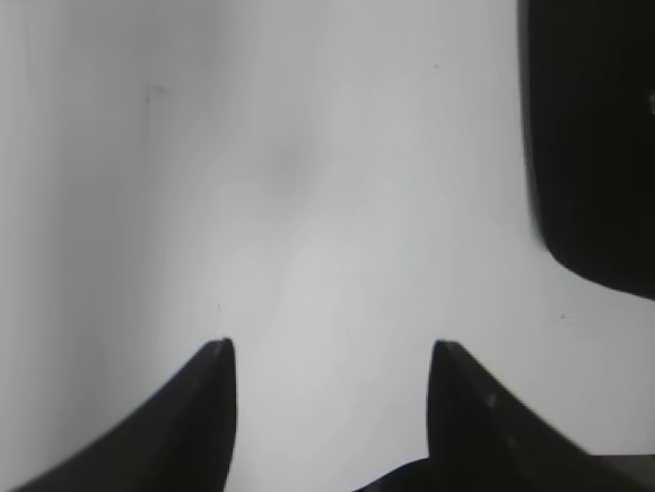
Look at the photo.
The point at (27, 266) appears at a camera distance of 0.26 m.
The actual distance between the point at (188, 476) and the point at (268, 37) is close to 0.21 m.
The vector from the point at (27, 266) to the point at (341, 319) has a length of 0.15 m.
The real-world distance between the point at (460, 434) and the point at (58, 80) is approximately 0.23 m.
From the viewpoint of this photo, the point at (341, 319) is 0.28 m away.
